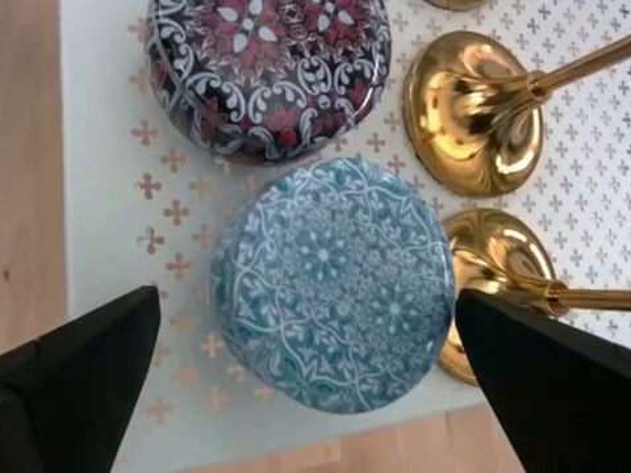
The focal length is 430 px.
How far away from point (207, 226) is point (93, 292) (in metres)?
0.036

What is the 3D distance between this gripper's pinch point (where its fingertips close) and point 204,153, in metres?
0.057

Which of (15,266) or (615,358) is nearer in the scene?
(615,358)

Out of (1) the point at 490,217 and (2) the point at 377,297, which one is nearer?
(2) the point at 377,297

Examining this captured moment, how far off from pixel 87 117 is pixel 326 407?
0.098 meters

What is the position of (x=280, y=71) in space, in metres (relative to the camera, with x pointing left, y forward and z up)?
(0.008, 0.096, 0.037)

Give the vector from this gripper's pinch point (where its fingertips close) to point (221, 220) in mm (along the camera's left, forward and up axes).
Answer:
(28, 16, 23)

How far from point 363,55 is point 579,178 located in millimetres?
140

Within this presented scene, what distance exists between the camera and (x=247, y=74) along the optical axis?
9.3 centimetres

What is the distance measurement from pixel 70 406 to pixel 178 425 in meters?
0.058

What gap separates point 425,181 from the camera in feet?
0.532

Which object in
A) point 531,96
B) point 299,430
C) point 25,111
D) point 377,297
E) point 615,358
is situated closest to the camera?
point 615,358

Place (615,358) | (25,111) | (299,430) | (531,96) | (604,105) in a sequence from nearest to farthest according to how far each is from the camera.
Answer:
1. (615,358)
2. (299,430)
3. (531,96)
4. (604,105)
5. (25,111)

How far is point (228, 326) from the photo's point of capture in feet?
0.302

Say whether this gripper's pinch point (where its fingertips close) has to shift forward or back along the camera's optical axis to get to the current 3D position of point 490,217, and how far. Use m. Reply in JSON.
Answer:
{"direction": "forward", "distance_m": 0.058}

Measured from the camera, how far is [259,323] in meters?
0.089

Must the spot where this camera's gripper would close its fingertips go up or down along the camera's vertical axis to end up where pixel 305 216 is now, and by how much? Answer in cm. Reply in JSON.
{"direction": "up", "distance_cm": 2.3}

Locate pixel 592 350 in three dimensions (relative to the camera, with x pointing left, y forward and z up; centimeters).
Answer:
(-4.7, 7.7, -1.9)

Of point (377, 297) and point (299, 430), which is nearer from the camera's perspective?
point (377, 297)

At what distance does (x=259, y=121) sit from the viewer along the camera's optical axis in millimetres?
94

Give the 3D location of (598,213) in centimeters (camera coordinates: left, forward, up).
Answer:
(-12.4, 20.0, 1.0)

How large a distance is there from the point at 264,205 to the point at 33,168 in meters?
0.212

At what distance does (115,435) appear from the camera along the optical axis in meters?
0.081

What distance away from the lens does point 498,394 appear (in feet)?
0.312

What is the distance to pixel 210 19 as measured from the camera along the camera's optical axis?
0.090 meters

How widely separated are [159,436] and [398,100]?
0.136 metres

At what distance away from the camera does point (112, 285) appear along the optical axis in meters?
0.112
